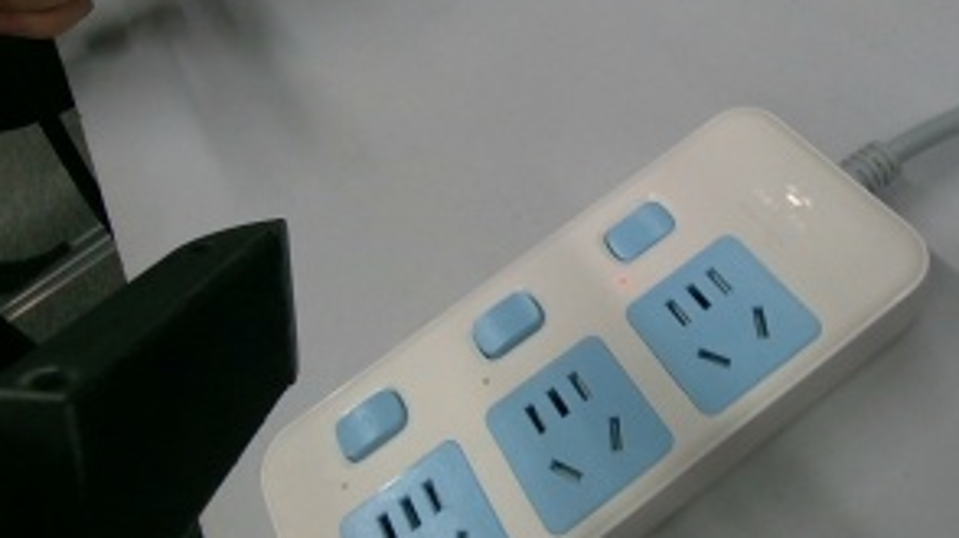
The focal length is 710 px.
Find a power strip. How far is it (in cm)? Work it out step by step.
Location: (559, 409)
Endpoints: (505, 268), (677, 506)
Span in the image = sqrt((677 - 505)^2 + (506 - 268)^2) = 294 px
Physical span: about 7.2 cm
Depth = focal length * physical span / span in the image = 710 * 7.2 / 294 = 17.4 cm
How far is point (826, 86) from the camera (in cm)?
23.0
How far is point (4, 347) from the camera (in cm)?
47.7
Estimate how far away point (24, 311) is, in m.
1.230
